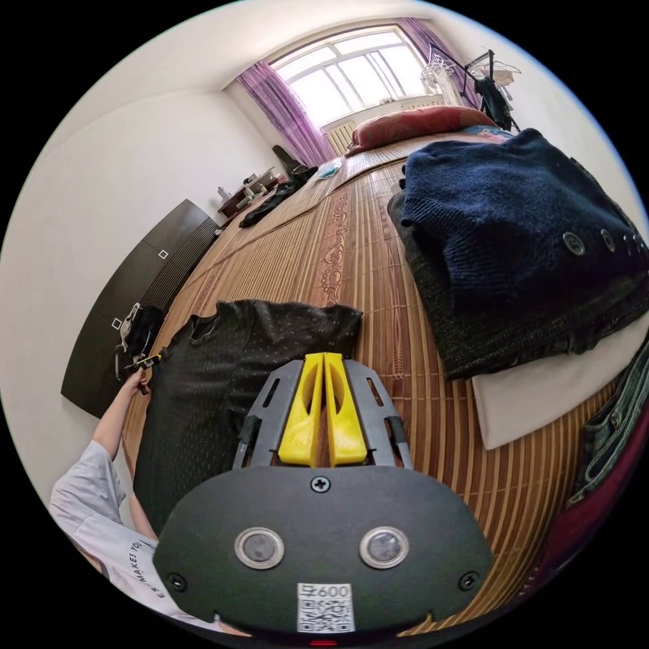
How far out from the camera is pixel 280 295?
39.1 cm

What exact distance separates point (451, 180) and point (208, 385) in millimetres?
531

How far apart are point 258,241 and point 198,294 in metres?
0.400

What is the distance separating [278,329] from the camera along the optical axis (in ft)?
1.043

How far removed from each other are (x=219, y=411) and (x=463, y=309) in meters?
0.391

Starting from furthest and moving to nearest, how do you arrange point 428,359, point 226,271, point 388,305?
point 226,271, point 388,305, point 428,359

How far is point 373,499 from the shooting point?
3.7cm

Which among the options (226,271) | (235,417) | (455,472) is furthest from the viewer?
(226,271)

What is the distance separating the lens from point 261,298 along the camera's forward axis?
0.432m

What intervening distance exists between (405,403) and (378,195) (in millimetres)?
416

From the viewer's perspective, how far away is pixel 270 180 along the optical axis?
209.4 centimetres

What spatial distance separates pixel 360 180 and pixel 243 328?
50.6cm

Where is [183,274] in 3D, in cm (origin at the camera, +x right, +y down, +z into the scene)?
(-140.9, -58.7, 153.6)

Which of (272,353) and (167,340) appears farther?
(167,340)

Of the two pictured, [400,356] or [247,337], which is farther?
[247,337]

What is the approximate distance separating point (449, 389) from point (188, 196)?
2.807 metres

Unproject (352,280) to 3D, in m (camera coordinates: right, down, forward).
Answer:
(0.039, -0.075, 0.265)

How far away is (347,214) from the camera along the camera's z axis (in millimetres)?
372

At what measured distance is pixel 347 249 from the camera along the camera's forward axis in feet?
1.015

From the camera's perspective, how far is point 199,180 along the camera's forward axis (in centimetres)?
164.8

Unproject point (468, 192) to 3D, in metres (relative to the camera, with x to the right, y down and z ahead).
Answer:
(0.124, -0.122, 0.109)

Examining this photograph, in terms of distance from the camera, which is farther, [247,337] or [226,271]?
[226,271]

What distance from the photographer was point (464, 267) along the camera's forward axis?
93 mm
